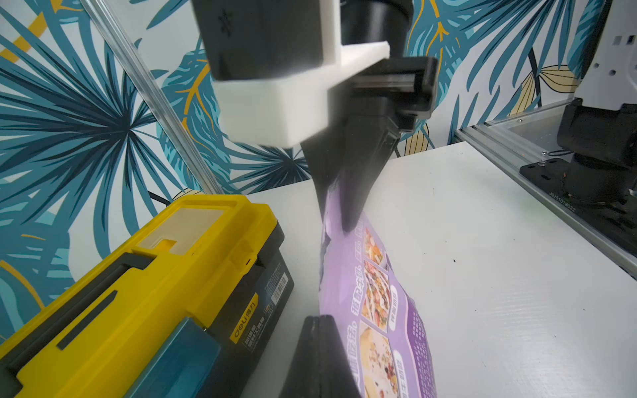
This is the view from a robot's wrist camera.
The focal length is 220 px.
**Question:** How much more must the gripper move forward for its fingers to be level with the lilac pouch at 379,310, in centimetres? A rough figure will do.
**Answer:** 4 cm.

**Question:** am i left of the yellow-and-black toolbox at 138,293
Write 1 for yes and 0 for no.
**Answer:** 0

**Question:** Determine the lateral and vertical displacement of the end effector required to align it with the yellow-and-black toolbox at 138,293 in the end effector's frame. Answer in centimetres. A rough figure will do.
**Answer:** Left: 17 cm, then down: 8 cm.

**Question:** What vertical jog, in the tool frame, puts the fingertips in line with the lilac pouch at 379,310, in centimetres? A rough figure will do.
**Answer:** Down: 4 cm.

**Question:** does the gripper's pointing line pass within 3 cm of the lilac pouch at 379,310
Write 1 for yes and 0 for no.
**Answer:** 0

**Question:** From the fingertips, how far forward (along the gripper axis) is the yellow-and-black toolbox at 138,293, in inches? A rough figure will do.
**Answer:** 3 in.

